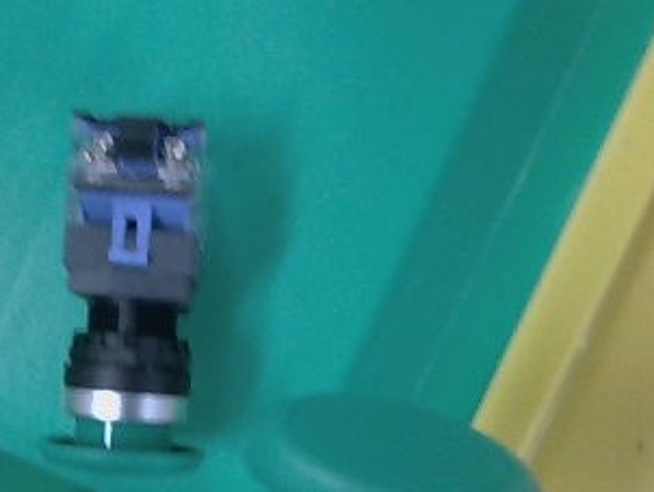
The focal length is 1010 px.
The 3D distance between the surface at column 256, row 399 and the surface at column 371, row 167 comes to 6.6 cm.
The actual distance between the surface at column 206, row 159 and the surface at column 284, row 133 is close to 2.1 cm.
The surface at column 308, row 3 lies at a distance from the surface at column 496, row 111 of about 5.4 cm.
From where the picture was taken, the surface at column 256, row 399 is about 25.8 cm away.
